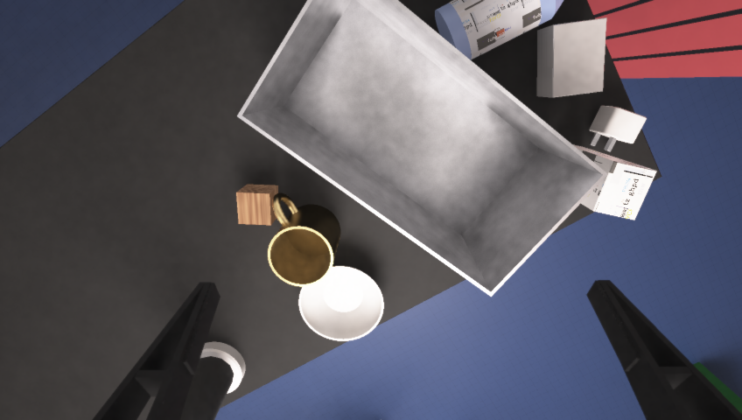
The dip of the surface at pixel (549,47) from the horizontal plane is 88 degrees.
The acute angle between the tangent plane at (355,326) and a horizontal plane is 46 degrees.
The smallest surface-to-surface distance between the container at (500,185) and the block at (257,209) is 9.3cm.
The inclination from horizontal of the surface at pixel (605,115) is 89 degrees.
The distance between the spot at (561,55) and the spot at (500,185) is 17.3cm.
